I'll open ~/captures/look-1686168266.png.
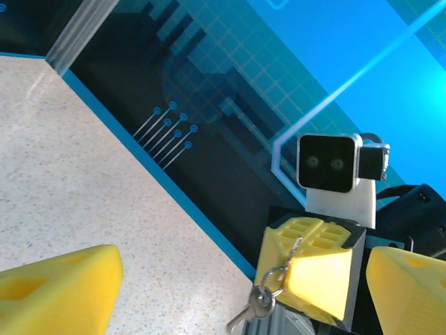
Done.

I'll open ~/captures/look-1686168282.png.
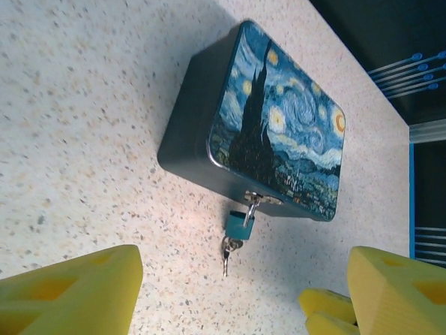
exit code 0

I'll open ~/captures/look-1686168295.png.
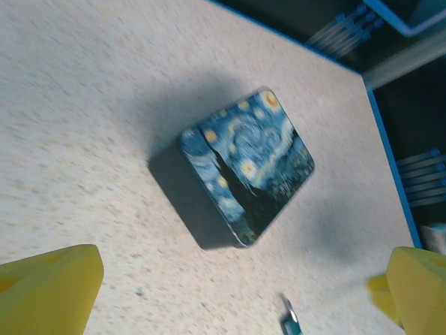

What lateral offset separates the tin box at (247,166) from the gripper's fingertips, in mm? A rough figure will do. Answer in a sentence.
Taken left-right from the claw, the tin box at (247,166) is located 3mm right.
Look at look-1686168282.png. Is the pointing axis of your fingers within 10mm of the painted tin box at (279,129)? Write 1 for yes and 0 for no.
0
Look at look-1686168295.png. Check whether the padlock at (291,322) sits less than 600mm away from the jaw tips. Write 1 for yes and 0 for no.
1
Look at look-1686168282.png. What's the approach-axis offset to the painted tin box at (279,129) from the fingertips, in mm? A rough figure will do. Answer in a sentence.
The forward offset of the painted tin box at (279,129) from the gripper's fingertips along the gripper's pointing direction is 163mm.
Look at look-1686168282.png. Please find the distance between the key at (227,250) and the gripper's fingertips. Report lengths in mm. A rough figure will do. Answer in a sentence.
The gap between the jaw tips and the key at (227,250) is about 203mm.
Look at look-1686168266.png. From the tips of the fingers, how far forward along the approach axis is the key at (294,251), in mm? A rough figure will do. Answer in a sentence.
Along the tool axis, the key at (294,251) sits beyond the tool tip by 40mm.
